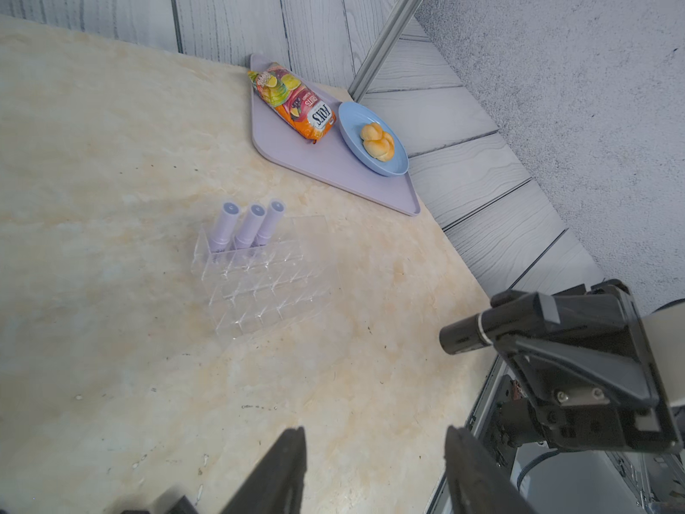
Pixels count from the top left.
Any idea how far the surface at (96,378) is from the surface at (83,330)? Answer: 3.9 cm.
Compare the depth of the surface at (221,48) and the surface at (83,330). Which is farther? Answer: The surface at (221,48).
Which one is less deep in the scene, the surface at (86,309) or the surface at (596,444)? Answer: The surface at (596,444).
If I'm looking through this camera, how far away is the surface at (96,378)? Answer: 23.7 cm.
